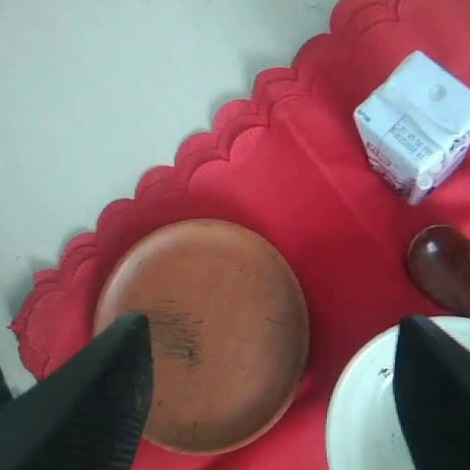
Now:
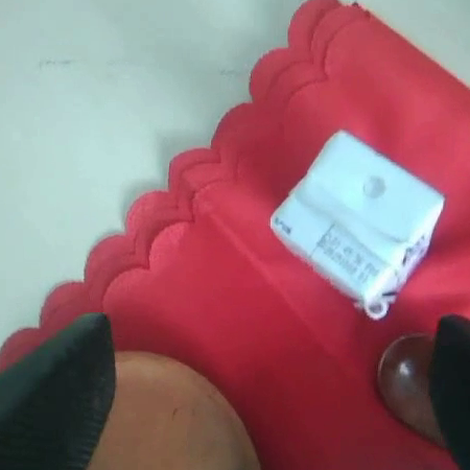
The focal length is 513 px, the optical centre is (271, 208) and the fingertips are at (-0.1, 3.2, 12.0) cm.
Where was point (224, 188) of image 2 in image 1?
[299, 101]
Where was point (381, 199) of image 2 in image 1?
[441, 102]
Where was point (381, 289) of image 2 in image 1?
[431, 168]
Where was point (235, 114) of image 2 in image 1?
[315, 42]
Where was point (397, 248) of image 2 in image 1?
[449, 137]
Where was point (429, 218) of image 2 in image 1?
out of view
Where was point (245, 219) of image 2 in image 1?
[314, 128]
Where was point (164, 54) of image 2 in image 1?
out of view
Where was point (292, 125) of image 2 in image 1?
[363, 56]
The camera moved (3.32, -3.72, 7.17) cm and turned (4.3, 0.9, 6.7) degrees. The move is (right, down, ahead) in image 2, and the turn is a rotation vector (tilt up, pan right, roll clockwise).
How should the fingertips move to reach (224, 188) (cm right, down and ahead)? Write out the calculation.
Same point in image 1: (299, 101)
Lens distortion: small
With the camera's turn undone = (299, 101) rotated by (-4.3, -0.9, -6.7) degrees = (280, 139)
Parallax in x = 280 - 224 = 56 px
Pixels from centre = 280 - 271 = 9 px
Depth = (focal length * move right - pixels from centre * move ahead) / parallax = (513 * 3.32 - 9 * 7.17) / 56 = (1703.16 - 64.53) / 56 = 1638.63 / 56 = 29.3 cm
Right of the camera = (x - centre x) * depth / focal length = (224 - 271) * 29.3 / 513 = -2.7 cm
Down from the camera = (y - centre y) * depth / focal length = (188 - 208) * 29.3 / 513 = -1.1 cm
Offset = (right, down, depth) - fingertips = (-2.7, -1.1, 29.3) - (-0.1, 3.2, 12.0) = (-2.6, -4.3, 17.3) cm
Between the fingers? no
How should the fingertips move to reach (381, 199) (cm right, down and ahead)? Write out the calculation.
Same point in image 1: (441, 102)
Lens distortion: small
With the camera's turn undone = (441, 102) rotated by (-4.3, -0.9, -6.7) degrees = (419, 124)
Parallax in y = 124 - 199 = -75 px
Pixels from centre = 124 - 208 = -84 px
Depth = (focal length * move down - pixels from centre * move ahead) / parallax = (513 * (-3.72) - (-84) * 7.17) / (-75) = (-1908.36 - (-602.28)) / (-75) = -1306.08 / (-75) = 17.4 cm
Right of the camera = (x - centre x) * depth / focal length = (381 - 271) * 17.4 / 513 = 3.7 cm
Down from the camera = (y - centre y) * depth / focal length = (199 - 208) * 17.4 / 513 = -0.3 cm
Offset = (right, down, depth) - fingertips = (3.7, -0.3, 17.4) - (-0.1, 3.2, 12.0) = (3.8, -3.5, 5.4) cm
Between the fingers? no
